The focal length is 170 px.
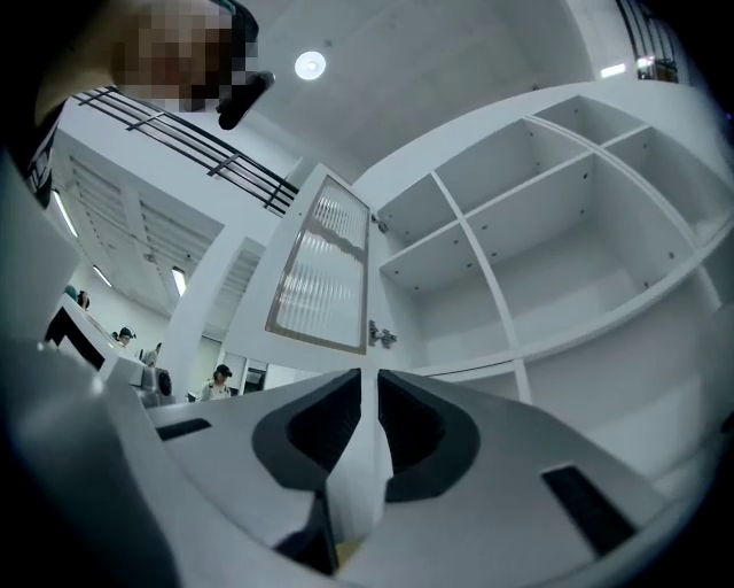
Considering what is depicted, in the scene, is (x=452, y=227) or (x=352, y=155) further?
(x=352, y=155)

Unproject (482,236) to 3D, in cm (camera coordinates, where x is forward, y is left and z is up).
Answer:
(40.5, -30.9, 14.2)

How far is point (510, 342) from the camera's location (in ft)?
0.712

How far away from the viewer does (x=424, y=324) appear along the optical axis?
2.004ft

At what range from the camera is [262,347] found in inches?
8.81

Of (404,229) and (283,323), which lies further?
(404,229)

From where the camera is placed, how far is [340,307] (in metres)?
0.368

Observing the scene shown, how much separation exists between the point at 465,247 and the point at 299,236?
0.432m

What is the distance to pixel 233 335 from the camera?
20.1 cm

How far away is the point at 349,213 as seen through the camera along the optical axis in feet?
1.790

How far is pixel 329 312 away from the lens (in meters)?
0.343

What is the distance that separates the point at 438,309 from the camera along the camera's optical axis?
0.595 m

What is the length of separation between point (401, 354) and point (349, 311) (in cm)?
20.4

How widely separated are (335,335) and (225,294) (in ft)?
11.135

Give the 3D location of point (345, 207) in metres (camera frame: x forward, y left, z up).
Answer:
(0.545, 0.071, 0.273)

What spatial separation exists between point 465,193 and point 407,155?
4.104 feet

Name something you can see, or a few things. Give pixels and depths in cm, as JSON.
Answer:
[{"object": "door", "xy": [323, 271], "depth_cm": 37.6}, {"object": "small metal fitting", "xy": [382, 334], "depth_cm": 41.6}]
